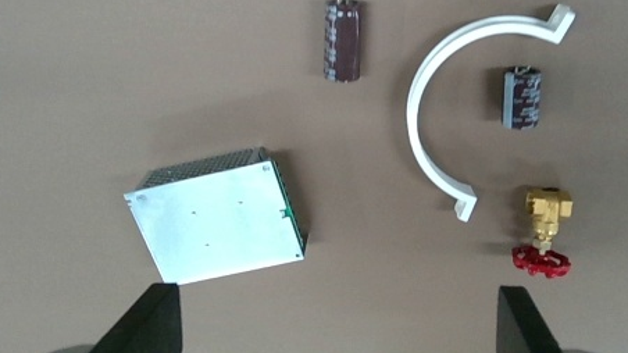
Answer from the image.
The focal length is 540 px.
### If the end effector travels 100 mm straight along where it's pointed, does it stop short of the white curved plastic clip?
yes

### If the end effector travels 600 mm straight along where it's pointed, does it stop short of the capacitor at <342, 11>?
no

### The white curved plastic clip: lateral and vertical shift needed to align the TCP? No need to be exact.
Jog 150 mm to the right and 103 mm up.

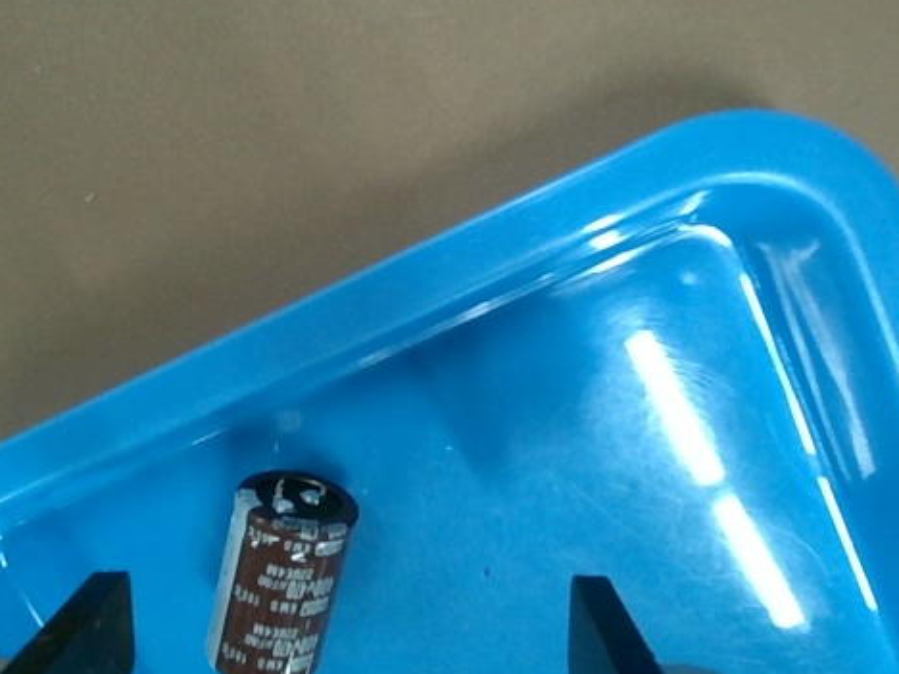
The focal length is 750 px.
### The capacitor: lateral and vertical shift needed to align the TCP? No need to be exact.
Jog 14 mm to the left and 18 mm up.

